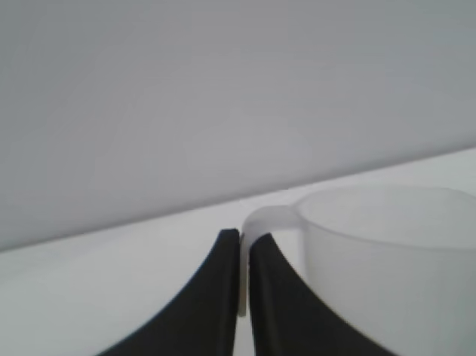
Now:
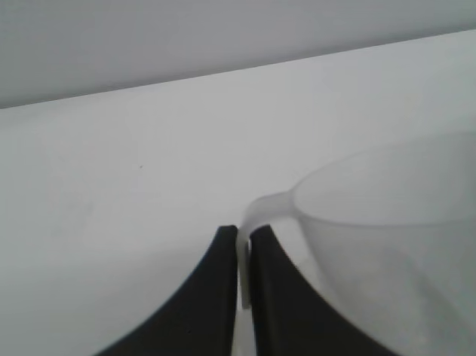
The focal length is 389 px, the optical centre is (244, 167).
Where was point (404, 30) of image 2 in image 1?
[404, 160]
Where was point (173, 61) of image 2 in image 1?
[203, 198]
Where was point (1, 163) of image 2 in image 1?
[63, 311]
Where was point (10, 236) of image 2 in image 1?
out of view
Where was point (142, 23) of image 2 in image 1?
[178, 173]
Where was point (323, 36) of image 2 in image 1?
[333, 170]
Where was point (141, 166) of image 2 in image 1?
hidden
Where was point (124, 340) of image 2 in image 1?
on the gripper
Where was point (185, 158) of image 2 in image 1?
hidden
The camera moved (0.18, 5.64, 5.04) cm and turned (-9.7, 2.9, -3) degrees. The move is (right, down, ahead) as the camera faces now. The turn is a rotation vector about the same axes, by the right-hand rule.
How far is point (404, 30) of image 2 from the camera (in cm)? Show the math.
In image 1: (404, 160)
Lens distortion: small
Corrected for the turn = (404, 160) rotated by (9.7, -2.9, 3) degrees = (386, 102)
Shift in y = 102 − 30 = 72 px
Pixels from centre = 102 − 167 = -65 px
Depth = (focal length × move down − pixels from centre × move ahead) ÷ shift = (389 × 5.64 − (-65) × 5.04) ÷ 72 = (2193.96 − (-327.6)) ÷ 72 = 2521.56 ÷ 72 = 35.0 cm
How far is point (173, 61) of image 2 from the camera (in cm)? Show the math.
In image 1: (203, 198)
Lens distortion: small
Corrected for the turn = (203, 198) rotated by (9.7, -2.9, 3) degrees = (183, 129)
Shift in y = 129 − 61 = 68 px
Pixels from centre = 129 − 167 = -38 px
Depth = (focal length × move down − pixels from centre × move ahead) ÷ shift = (389 × 5.64 − (-38) × 5.04) ÷ 68 = (2193.96 − (-191.52)) ÷ 68 = 2385.48 ÷ 68 = 35.1 cm
